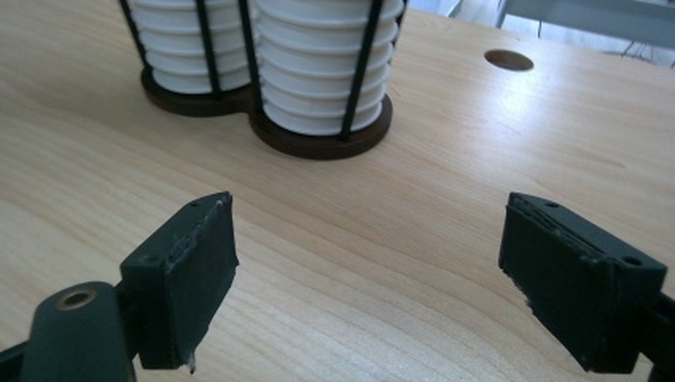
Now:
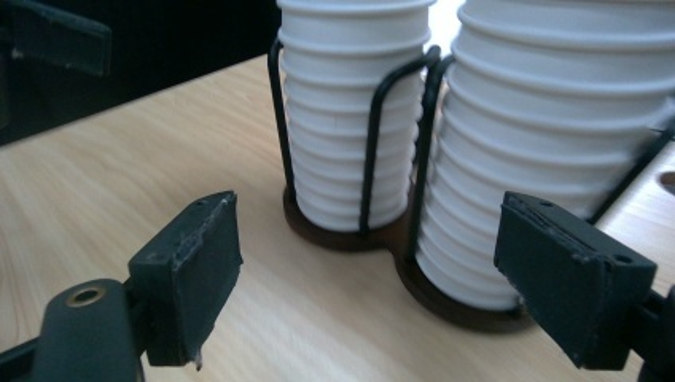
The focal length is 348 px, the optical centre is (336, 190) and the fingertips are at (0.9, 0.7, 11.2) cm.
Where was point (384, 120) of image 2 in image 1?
out of view
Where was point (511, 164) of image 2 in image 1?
out of view
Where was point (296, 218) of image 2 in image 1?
[155, 91]
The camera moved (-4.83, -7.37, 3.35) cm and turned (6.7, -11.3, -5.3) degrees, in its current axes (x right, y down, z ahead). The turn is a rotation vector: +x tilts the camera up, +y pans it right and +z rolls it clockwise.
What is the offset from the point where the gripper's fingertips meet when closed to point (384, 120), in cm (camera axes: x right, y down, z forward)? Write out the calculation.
Same point in image 1: out of view, so can't triangulate
Depth by eye: about 19.0 cm
Right of the camera = (x - centre x) * depth / focal length = (384 - 336) * 19.0 / 348 = 2.6 cm
Down from the camera = (y - centre y) * depth / focal length = (120 - 190) * 19.0 / 348 = -3.8 cm
From the fingertips = (right, down, depth) - fingertips = (2.6, -3.8, 19.0) - (0.9, 0.7, 11.2) = (1.7, -4.5, 7.8) cm
If I closed now, would that point be between the fingertips? no
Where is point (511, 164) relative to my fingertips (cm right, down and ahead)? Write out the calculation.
Same point in image 1: out of view, so can't triangulate
Depth by eye: about 14.0 cm
Right of the camera = (x - centre x) * depth / focal length = (511 - 336) * 14.0 / 348 = 7.0 cm
Down from the camera = (y - centre y) * depth / focal length = (164 - 190) * 14.0 / 348 = -1.0 cm
From the fingertips = (right, down, depth) - fingertips = (7.0, -1.0, 14.0) - (0.9, 0.7, 11.2) = (6.1, -1.7, 2.8) cm
If I closed now, would that point be between the fingertips? no
